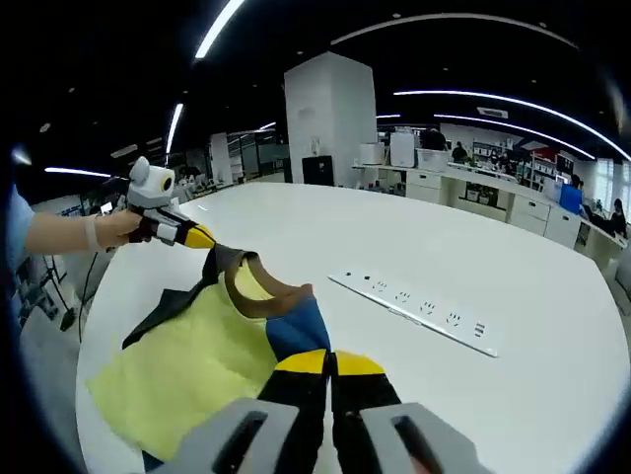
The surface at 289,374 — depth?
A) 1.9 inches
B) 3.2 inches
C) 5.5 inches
B
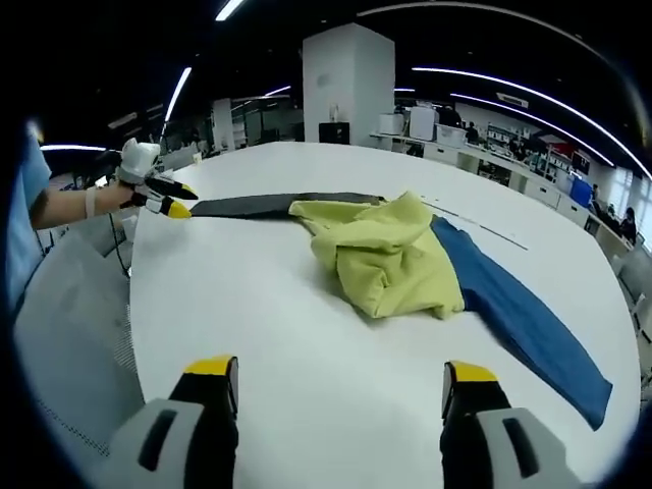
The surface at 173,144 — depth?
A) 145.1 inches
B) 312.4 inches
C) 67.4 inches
A
